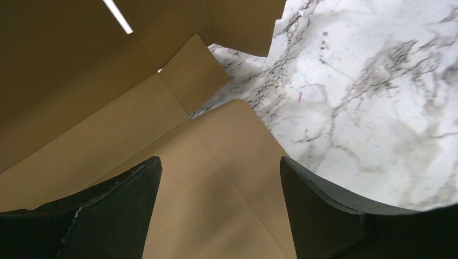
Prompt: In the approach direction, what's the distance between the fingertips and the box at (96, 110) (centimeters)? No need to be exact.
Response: About 9cm.

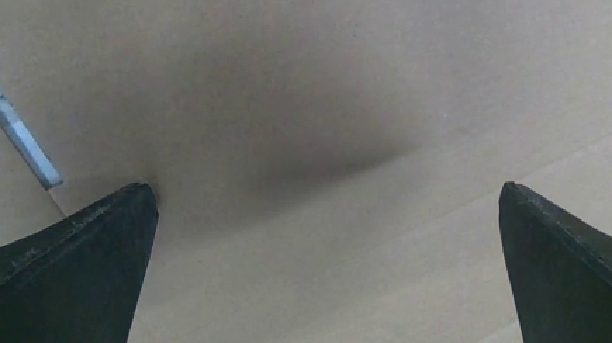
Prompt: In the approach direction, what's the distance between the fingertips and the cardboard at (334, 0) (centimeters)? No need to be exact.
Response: About 4cm.

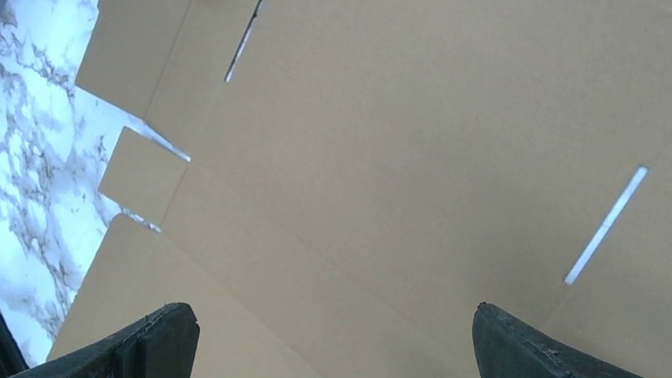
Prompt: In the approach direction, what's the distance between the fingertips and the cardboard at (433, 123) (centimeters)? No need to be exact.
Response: About 14cm.

